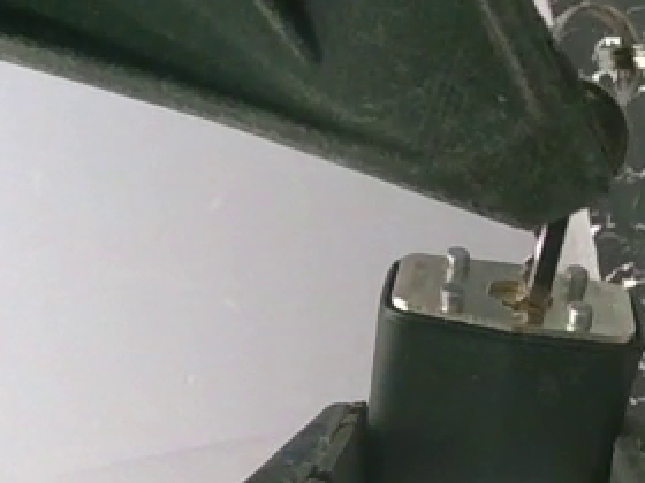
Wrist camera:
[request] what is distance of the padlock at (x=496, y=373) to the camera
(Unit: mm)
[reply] The camera is 120 mm from the padlock at (x=496, y=373).
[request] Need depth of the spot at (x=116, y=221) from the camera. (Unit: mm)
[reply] That's 695 mm.
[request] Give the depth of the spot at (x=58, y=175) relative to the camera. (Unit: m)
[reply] Close to 0.687 m.
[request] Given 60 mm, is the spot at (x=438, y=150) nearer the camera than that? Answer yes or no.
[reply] No.
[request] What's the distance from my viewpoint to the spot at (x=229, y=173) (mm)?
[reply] Its depth is about 723 mm.
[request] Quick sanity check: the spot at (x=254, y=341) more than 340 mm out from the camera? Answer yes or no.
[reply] Yes.
